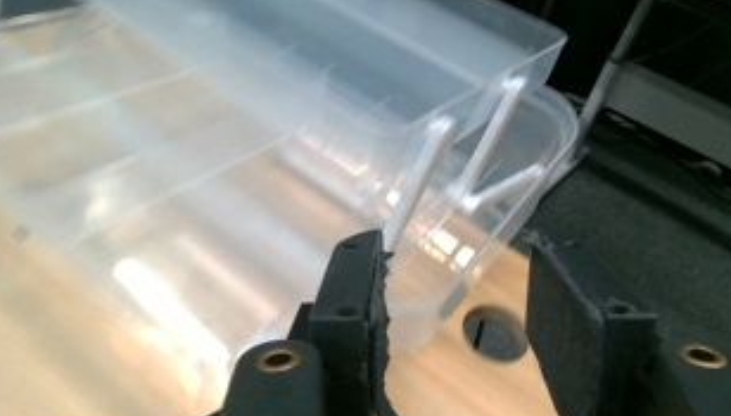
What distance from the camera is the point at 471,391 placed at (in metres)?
0.323

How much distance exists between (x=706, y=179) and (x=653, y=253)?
552mm

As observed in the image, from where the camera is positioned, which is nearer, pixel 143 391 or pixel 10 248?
pixel 143 391

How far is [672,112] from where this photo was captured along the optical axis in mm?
1416

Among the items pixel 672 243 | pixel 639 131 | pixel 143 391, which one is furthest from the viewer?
pixel 639 131

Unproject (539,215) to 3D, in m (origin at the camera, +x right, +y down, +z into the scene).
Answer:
(0.515, 0.021, 1.481)

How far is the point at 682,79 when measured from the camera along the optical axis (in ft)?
5.119

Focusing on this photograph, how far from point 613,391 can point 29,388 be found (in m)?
0.322

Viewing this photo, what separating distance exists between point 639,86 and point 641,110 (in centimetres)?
7.5

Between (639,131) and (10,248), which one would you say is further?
(639,131)

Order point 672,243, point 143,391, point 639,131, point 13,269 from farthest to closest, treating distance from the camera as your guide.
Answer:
1. point 639,131
2. point 672,243
3. point 13,269
4. point 143,391

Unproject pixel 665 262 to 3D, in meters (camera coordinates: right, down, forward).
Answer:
(0.862, 0.156, 1.398)

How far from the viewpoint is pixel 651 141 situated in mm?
1845

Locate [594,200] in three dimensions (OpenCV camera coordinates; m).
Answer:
(0.721, -0.023, 1.566)

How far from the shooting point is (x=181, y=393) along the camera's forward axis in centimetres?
30.1

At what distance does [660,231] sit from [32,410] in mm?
1623

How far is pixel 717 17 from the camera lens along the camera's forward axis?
810 millimetres

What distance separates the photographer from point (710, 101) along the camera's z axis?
1338 mm

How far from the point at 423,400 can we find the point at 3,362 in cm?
24.1

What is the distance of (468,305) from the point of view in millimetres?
376

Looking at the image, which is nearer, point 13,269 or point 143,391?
point 143,391

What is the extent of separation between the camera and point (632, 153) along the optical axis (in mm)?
1805

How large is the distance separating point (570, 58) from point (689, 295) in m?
0.985
